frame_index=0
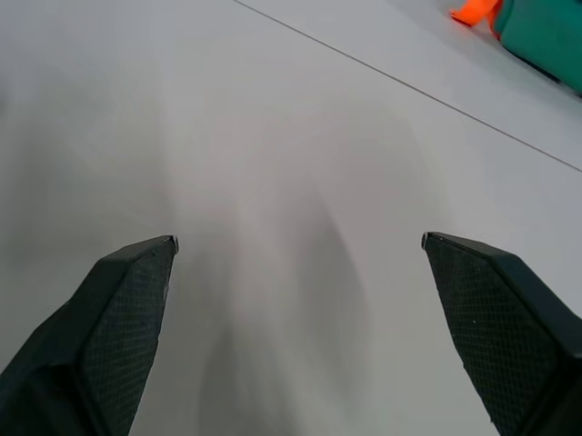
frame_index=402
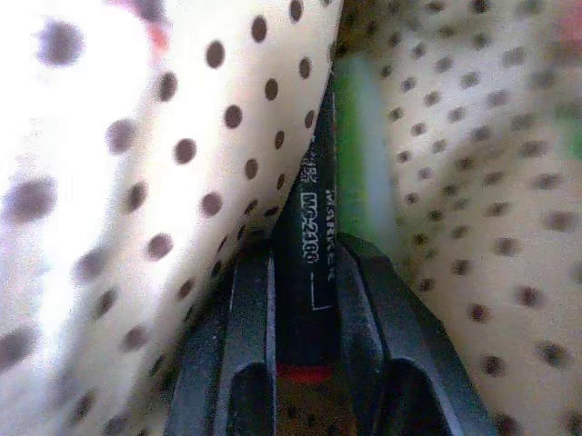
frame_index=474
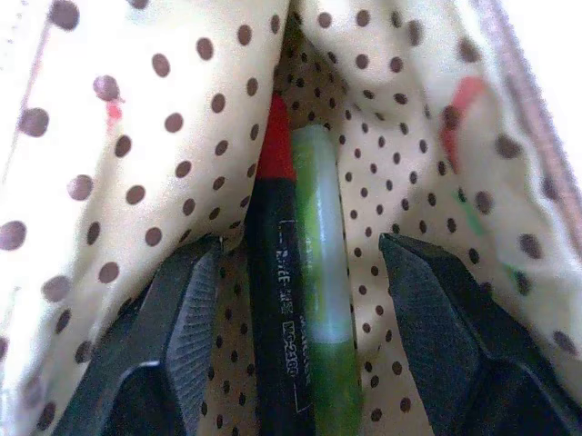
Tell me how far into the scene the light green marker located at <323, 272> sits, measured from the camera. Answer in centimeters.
12.4
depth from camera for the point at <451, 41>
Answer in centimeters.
6.0
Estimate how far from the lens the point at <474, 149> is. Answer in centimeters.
6.3
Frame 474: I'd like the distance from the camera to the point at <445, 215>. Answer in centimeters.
9.3
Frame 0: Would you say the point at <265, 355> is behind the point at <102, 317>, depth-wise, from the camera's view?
yes
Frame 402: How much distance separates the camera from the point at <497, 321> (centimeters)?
7.5
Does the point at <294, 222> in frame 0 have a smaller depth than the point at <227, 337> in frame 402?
no
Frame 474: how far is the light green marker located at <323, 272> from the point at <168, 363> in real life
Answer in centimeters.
7.3
